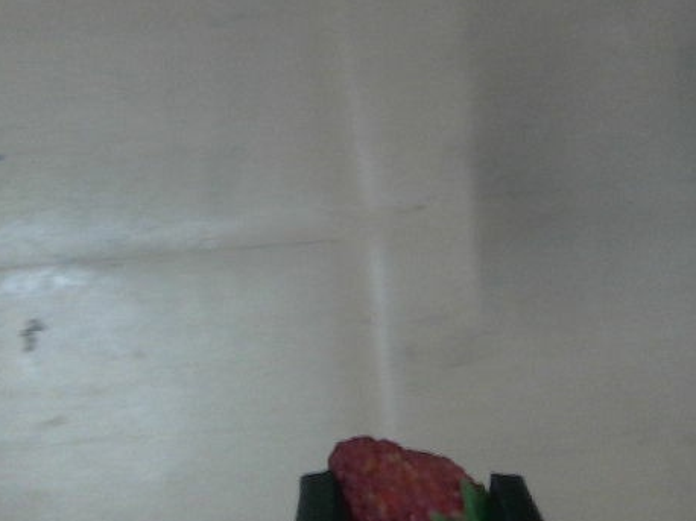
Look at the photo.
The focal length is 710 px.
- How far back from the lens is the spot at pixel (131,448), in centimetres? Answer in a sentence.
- The depth of the spot at pixel (131,448) is 25.8 cm.
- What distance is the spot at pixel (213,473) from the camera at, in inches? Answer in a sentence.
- From where the picture was taken, the spot at pixel (213,473) is about 10.2 in away.
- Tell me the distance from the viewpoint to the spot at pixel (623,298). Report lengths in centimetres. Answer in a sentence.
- In this image, the depth of the spot at pixel (623,298) is roughly 24.3 cm.
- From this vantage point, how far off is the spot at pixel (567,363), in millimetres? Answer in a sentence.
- The spot at pixel (567,363) has a depth from the camera of 249 mm.
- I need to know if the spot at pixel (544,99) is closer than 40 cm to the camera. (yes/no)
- yes
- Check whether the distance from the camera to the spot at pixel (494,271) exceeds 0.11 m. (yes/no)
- yes
